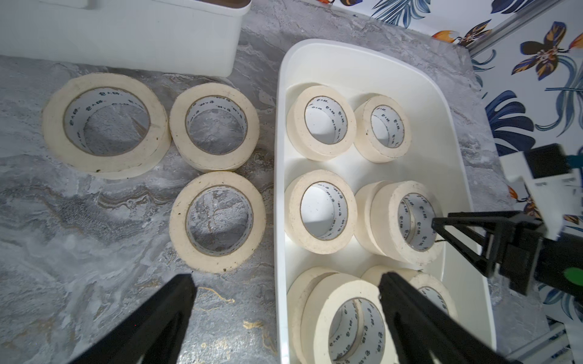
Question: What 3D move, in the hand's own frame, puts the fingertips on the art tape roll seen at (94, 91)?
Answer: 22.4 centimeters to the left / 5.7 centimeters up / 18.8 centimeters forward

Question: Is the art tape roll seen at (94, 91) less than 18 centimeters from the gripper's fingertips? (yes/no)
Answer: no

